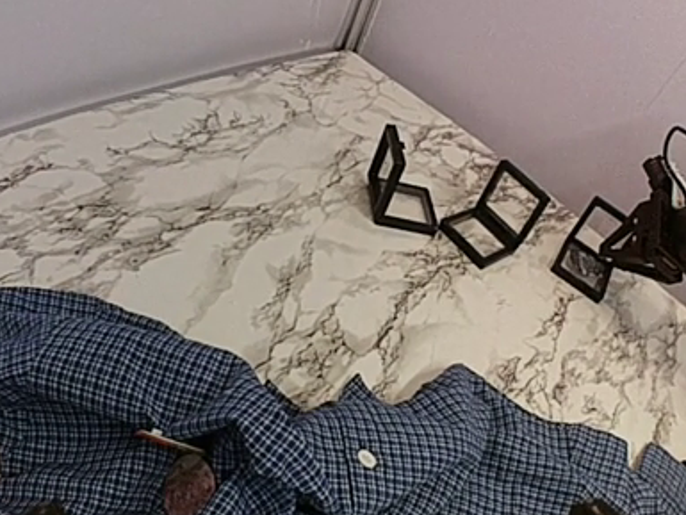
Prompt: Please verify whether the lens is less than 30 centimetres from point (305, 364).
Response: no

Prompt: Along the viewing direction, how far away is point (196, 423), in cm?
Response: Approximately 30.2 centimetres.

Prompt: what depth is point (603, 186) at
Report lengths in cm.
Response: The depth is 76.2 centimetres.

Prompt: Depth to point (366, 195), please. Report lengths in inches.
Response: Point (366, 195) sits about 25.3 inches away.

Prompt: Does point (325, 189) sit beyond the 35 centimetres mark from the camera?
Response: yes

